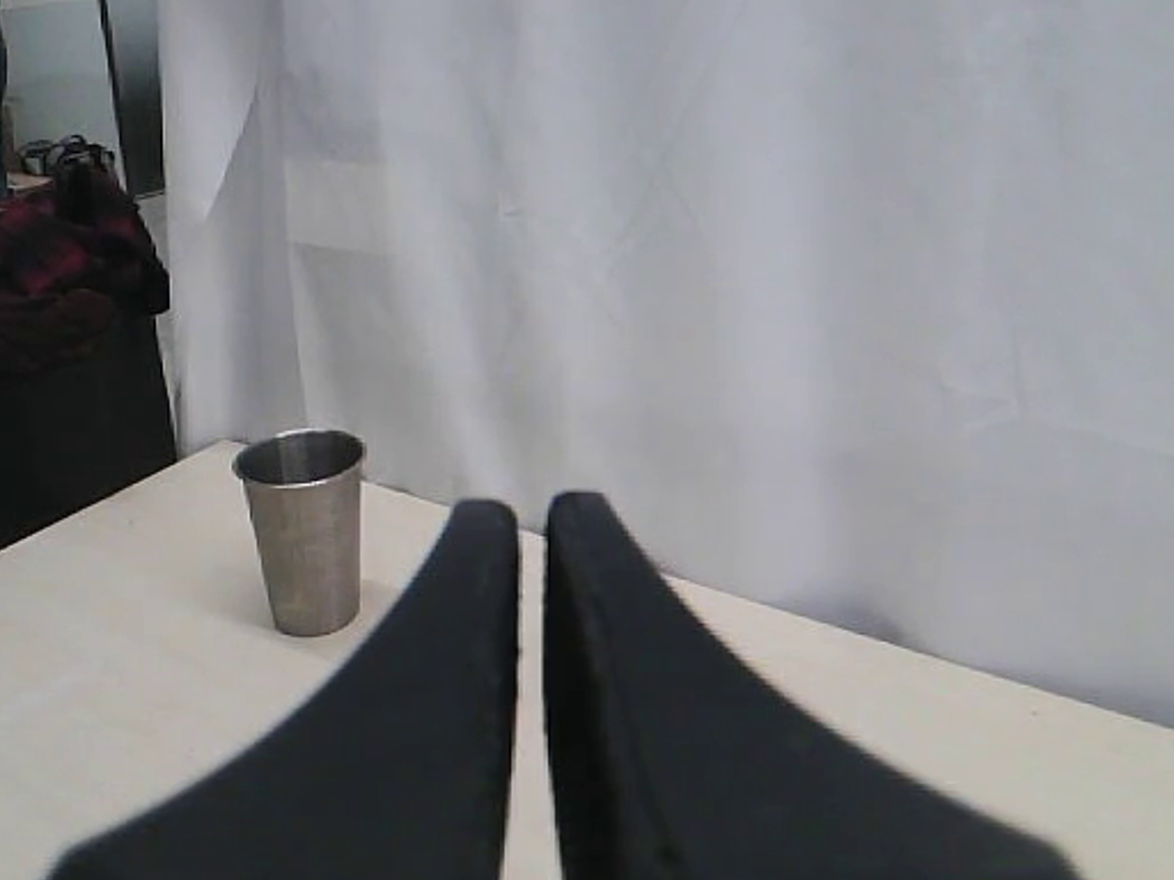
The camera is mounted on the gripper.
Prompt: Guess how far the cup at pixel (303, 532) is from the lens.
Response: approx. 30.6 inches

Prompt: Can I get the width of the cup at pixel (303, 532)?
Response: approx. 2.8 inches

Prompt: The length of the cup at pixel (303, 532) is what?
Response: approx. 5.8 inches

